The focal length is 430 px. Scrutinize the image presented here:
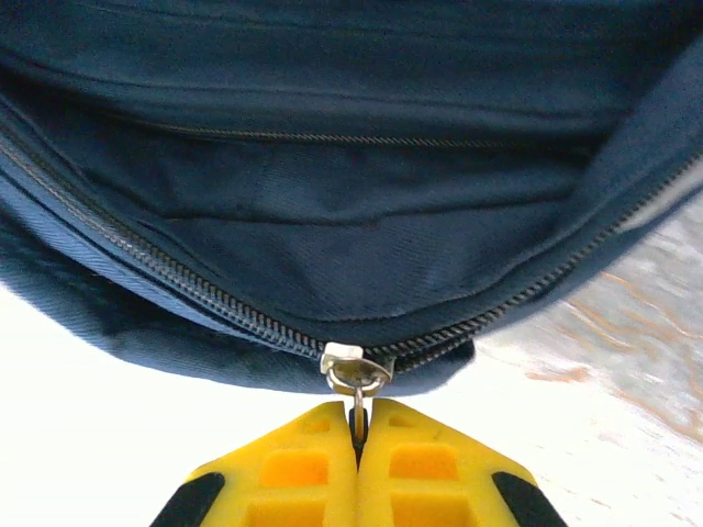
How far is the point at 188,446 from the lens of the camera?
191 millimetres

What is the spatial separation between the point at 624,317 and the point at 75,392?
0.801 ft

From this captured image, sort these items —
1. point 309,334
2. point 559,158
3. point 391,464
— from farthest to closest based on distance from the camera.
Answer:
1. point 559,158
2. point 309,334
3. point 391,464

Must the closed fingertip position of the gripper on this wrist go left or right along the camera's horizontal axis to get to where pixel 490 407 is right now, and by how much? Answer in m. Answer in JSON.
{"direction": "right", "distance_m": 0.055}

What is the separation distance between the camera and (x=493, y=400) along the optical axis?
175mm

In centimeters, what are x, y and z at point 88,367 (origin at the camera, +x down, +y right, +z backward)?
(4.9, -12.4, -19.9)

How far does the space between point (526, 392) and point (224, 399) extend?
5.08 inches

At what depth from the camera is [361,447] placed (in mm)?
75

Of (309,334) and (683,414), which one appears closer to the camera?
(309,334)

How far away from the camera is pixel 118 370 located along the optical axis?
0.197 meters

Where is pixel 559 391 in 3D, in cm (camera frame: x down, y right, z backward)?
(5.2, 8.3, -17.3)

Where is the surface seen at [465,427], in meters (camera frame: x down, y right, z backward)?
(0.068, 0.046, -0.176)

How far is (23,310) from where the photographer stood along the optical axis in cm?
20.5

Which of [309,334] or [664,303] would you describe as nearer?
[309,334]

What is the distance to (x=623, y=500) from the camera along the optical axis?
0.168 metres

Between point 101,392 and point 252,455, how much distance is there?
0.165 m

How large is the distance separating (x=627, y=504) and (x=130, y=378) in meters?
0.217

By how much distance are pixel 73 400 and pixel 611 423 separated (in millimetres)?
236

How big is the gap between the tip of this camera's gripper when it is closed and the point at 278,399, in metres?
0.102

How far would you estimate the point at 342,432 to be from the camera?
0.078 m

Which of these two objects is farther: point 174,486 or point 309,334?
point 174,486

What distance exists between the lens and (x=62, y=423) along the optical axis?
0.199 meters

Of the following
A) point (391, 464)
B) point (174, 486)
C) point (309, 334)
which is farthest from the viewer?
point (174, 486)

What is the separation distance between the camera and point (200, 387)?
191 millimetres

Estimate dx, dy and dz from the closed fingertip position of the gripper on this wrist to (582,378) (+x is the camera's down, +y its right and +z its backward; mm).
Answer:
(11, 91, -78)

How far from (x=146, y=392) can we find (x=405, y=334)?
147 millimetres

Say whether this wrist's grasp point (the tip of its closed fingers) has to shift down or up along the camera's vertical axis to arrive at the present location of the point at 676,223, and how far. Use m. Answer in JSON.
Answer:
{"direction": "up", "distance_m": 0.052}
